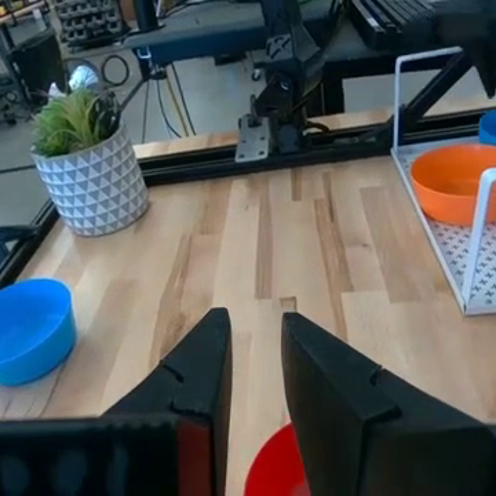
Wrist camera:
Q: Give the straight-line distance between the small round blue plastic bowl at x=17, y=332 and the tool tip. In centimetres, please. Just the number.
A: 44.1
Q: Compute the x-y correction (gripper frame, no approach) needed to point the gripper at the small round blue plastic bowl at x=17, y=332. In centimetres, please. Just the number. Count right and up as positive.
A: (-22.9, -19.1)
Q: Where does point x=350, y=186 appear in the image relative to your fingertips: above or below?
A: above
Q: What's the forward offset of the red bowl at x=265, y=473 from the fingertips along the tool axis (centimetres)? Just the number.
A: 12.2
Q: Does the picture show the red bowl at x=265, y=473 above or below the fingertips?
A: below
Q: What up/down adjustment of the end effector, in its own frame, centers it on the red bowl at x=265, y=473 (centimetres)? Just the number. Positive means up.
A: -17.4
